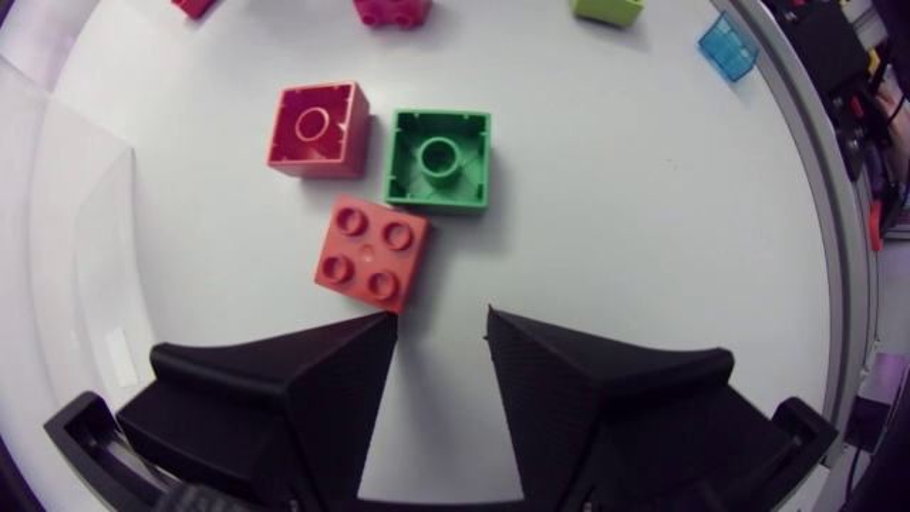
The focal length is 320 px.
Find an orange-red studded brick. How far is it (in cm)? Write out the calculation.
Pixel: (374, 251)
Edge pixels: (325, 240), (419, 268)
Size in the image = √((419 − 325)² + (268 − 240)²) = 98 px
Real size ≈ 3.3 cm
Depth = focal length × real size ÷ size in the image = 320 × 3.3 ÷ 98 = 10.8 cm
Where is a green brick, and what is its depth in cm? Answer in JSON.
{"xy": [438, 155], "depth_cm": 10.6}
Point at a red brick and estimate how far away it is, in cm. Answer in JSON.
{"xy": [319, 130], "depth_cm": 11.1}
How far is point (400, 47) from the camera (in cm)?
12.7
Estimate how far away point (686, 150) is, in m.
0.11
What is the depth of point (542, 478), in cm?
5.4
